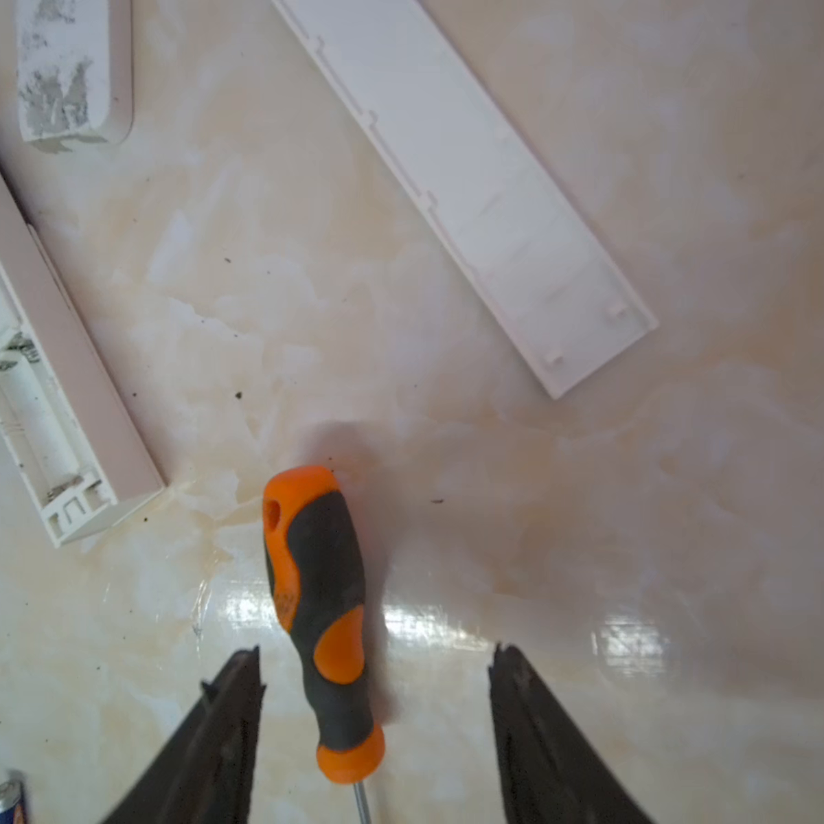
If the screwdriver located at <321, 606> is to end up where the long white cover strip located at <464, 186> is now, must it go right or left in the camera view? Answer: right
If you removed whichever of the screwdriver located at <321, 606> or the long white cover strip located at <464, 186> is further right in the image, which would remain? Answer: the screwdriver
